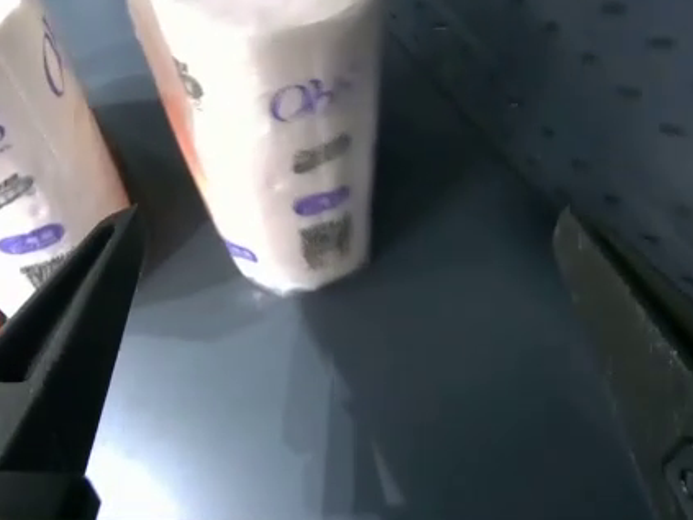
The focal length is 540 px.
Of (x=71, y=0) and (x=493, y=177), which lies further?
(x=71, y=0)

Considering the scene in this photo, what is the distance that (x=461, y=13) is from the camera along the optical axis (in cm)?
31.3

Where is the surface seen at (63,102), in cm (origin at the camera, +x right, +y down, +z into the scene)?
(-10.7, -5.9, 19.5)

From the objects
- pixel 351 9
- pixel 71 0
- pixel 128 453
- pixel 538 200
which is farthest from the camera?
pixel 71 0

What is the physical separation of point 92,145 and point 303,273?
113 millimetres

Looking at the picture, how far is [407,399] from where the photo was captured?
25.3 centimetres

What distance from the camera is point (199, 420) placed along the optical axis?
24.0 cm

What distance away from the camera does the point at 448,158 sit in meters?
0.32

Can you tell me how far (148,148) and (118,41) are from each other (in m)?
0.12

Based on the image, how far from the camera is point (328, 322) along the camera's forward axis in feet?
0.88

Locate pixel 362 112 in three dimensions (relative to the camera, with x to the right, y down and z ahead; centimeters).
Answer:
(0.5, -5.4, 20.0)

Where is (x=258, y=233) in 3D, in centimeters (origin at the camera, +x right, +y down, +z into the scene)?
(-4.0, -1.1, 23.8)

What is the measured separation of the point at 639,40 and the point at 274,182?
167mm

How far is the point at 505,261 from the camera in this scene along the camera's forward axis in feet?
0.96

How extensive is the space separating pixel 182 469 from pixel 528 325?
0.18 metres

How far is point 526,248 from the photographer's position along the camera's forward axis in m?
0.30

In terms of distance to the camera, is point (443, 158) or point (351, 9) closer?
point (351, 9)

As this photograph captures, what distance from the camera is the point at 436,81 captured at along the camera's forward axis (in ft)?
1.15

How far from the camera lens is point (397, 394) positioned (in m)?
0.25

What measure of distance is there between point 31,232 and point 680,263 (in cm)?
28.2

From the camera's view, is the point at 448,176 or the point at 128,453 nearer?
the point at 128,453

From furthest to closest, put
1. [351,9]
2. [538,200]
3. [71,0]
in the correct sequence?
[71,0] > [538,200] > [351,9]
